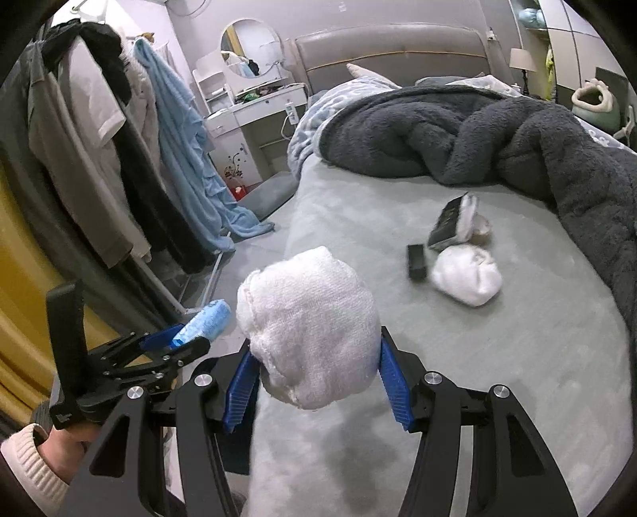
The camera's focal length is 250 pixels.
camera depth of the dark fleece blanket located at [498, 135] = 258 mm
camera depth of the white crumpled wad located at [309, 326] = 92 mm
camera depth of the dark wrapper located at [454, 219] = 214 mm
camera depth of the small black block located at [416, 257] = 247 mm
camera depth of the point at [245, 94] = 1387 mm
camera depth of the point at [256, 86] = 1357 mm
